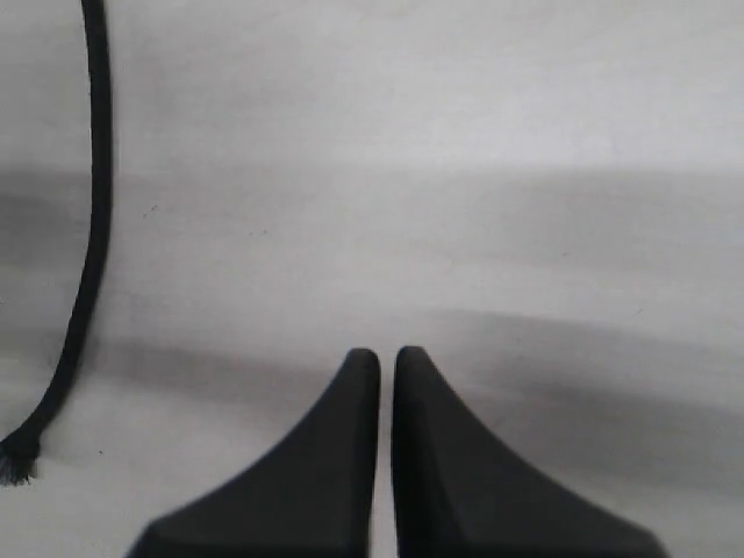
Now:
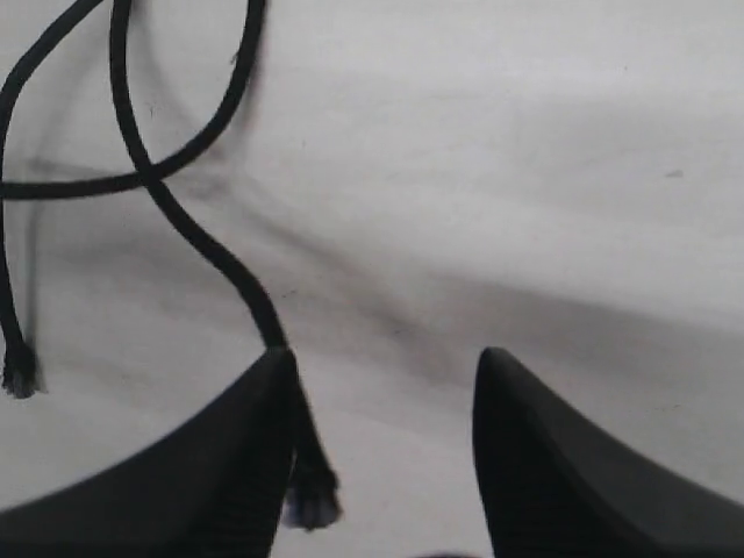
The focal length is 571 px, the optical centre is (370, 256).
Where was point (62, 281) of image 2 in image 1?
out of view
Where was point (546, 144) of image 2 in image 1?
out of view
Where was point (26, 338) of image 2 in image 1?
out of view
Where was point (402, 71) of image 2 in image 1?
out of view
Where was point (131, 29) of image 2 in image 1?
out of view
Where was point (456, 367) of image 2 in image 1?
[335, 256]
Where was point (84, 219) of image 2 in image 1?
out of view
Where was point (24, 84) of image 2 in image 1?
out of view
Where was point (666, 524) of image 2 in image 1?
on the gripper
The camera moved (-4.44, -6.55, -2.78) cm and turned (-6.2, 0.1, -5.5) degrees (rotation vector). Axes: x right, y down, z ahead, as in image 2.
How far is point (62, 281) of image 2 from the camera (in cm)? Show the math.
In image 1: out of view, so can't triangulate
Depth by eye ≈ 28.7 cm
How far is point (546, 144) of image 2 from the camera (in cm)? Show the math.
In image 1: out of view, so can't triangulate
Depth by eye ≈ 19.6 cm
